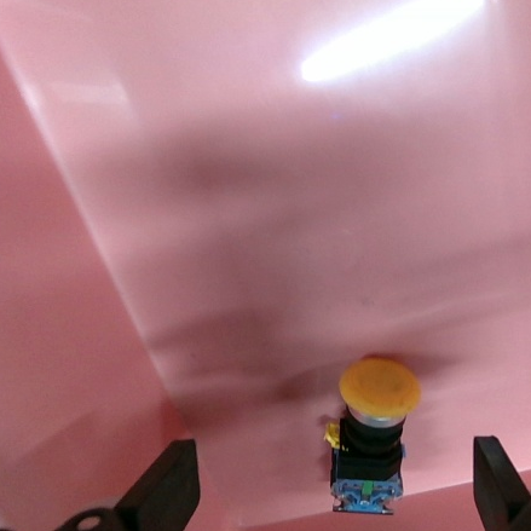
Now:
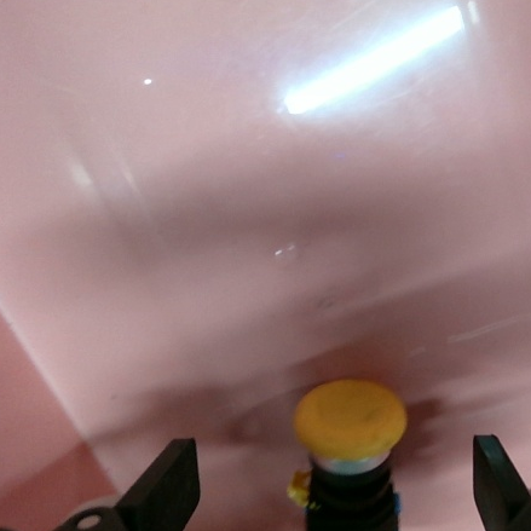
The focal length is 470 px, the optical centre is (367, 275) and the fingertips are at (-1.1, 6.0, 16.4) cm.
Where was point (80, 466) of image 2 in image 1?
[164, 416]
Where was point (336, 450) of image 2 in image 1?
[368, 409]
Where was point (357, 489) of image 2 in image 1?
[380, 438]
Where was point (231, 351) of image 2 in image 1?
[292, 329]
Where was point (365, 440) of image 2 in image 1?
[394, 405]
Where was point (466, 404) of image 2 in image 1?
[458, 378]
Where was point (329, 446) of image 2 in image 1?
[363, 405]
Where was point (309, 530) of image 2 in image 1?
[338, 464]
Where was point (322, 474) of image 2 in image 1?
[354, 423]
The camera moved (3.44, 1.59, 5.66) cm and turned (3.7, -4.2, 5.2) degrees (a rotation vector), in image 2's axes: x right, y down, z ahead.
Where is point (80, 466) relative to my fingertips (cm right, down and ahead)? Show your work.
Match in image 1: (164, 416)
Lens distortion: small
With the camera's turn undone = (164, 416) rotated by (-3.7, 4.2, -5.2) degrees = (214, 462)
Shift in x = 214 − 80 = 134 px
Pixels from centre = 214 − 367 = -153 px
Depth = (focal length × move right − pixels from centre × move ahead) / shift = (470 × 3.44 − (-153) × 5.66) / 134 = (1616.8 − (-865.98)) / 134 = 2482.78 / 134 = 18.5 cm
Right of the camera ≈ -11.4 cm
Down from the camera ≈ 7.7 cm
Offset = (right, down, depth) − fingertips = (-11.4, 7.7, 18.5) − (-1.1, 6.0, 16.4) = (-10.3, 1.7, 2.1) cm
Would closing now pinch that exact spot? no
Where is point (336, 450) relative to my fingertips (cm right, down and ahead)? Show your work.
Match in image 1: (368, 409)
Lens distortion: small
With the camera's turn undone = (368, 409) rotated by (-3.7, 4.2, -5.2) degrees = (417, 441)
Shift in x = 417 − 336 = 81 px
Pixels from centre = 417 − 367 = 50 px
Depth = (focal length × move right − pixels from centre × move ahead) / shift = (470 × 3.44 − 50 × 5.66) / 81 = (1616.8 − 283) / 81 = 1333.8 / 81 = 16.5 cm
Right of the camera = (x − centre x) × depth / focal length = (336 − 367) × 16.5 / 470 = -1.1 cm
Down from the camera = (y − centre y) × depth / focal length = (450 − 275) × 16.5 / 470 = 6.1 cm
Offset = (right, down, depth) − fingertips = (-1.1, 6.1, 16.5) − (-1.1, 6.0, 16.4) = (0.0, 0.1, 0.1) cm
Would closing now pinch that exact spot? yes
